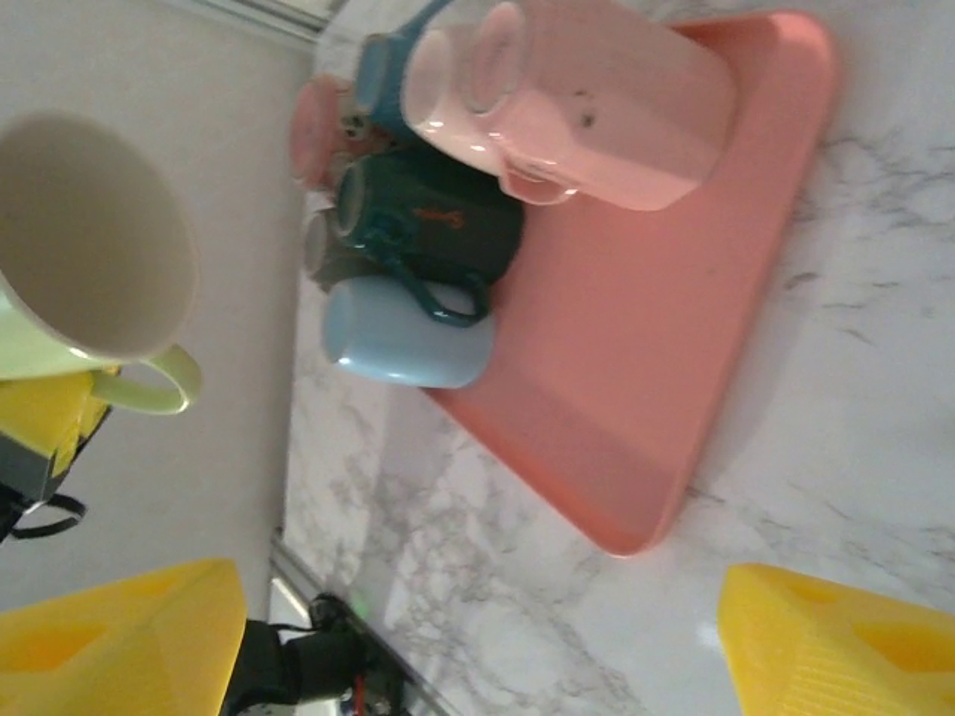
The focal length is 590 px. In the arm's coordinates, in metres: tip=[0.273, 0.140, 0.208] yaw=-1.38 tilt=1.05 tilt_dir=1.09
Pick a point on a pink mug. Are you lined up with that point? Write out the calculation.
Pink mug: pixel (599, 103)
Where the gripper would land if lowered straight down: (934, 510)
Error right in the image ≈ -0.073 m
Error up in the image ≈ 0.161 m
Image right, in the arm's axes = (cos(yaw), sin(yaw)) = (cos(-1.38), sin(-1.38)) = (0.190, -0.982)
Image up, in the arm's axes = (-sin(yaw), cos(yaw)) = (0.982, 0.190)
Move = error right × image right + error up × image up = -0.073 × (0.190, -0.982) + 0.161 × (0.982, 0.190) = (0.144, 0.102) m
Goal = tip + move = (0.273, 0.140) + (0.144, 0.102) = (0.417, 0.242) m
Distance to move = √(0.144² + 0.102²) = 0.176 m
Lined up (within 0.02 m)? 0.176 ≥ 0.02, so no
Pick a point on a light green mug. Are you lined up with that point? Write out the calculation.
Light green mug: pixel (97, 249)
Where the gripper would land if lowered straight down: (934, 510)
Error right in the image ≈ -0.185 m
Error up in the image ≈ 0.098 m
Image right, in the arm's axes = (cos(yaw), sin(yaw)) = (cos(-1.38), sin(-1.38)) = (0.190, -0.982)
Image up, in the arm's axes = (-sin(yaw), cos(yaw)) = (0.982, 0.190)
Move = error right × image right + error up × image up = -0.185 × (0.190, -0.982) + 0.098 × (0.982, 0.190) = (0.061, 0.200) m
Goal = tip + move = (0.273, 0.140) + (0.061, 0.200) = (0.334, 0.340) m
Distance to move = √(0.061² + 0.200²) = 0.209 m
Lined up (within 0.02 m)? 0.209 ≥ 0.02, so no
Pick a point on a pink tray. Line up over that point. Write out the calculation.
Pink tray: pixel (624, 306)
Where the gripper would land if lowered straight down: (934, 510)
Error right in the image ≈ -0.134 m
Error up in the image ≈ 0.099 m
Image right, in the arm's axes = (cos(yaw), sin(yaw)) = (cos(-1.38), sin(-1.38)) = (0.190, -0.982)
Image up, in the arm's axes = (-sin(yaw), cos(yaw)) = (0.982, 0.190)
Move = error right × image right + error up × image up = -0.134 × (0.190, -0.982) + 0.099 × (0.982, 0.190) = (0.072, 0.150) m
Goal = tip + move = (0.273, 0.140) + (0.072, 0.150) = (0.345, 0.290) m
Distance to move = √(0.072² + 0.150²) = 0.166 m
Lined up before moving (within 0.02 m)? 0.166 ≥ 0.02, so no
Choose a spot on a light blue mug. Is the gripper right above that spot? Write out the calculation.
Light blue mug: pixel (379, 336)
Where the gripper would land if lowered straight down: (934, 510)
Error right in the image ≈ -0.267 m
Error up in the image ≈ 0.093 m
Image right, in the arm's axes = (cos(yaw), sin(yaw)) = (cos(-1.38), sin(-1.38)) = (0.190, -0.982)
Image up, in the arm's axes = (-sin(yaw), cos(yaw)) = (0.982, 0.190)
Move = error right × image right + error up × image up = -0.267 × (0.190, -0.982) + 0.093 × (0.982, 0.190) = (0.041, 0.280) m
Goal = tip + move = (0.273, 0.140) + (0.041, 0.280) = (0.314, 0.420) m
Distance to move = √(0.041² + 0.280²) = 0.283 m
Lined up (within 0.02 m)? 0.283 ≥ 0.02, so no
